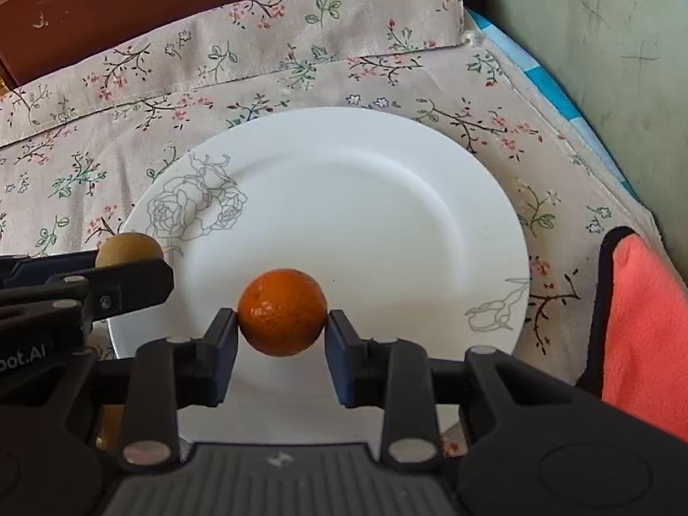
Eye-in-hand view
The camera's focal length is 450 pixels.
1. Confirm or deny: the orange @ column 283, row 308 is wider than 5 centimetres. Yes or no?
no
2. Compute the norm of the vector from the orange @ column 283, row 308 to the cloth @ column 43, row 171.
264 millimetres
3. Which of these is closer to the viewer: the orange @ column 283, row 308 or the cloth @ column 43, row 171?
the orange
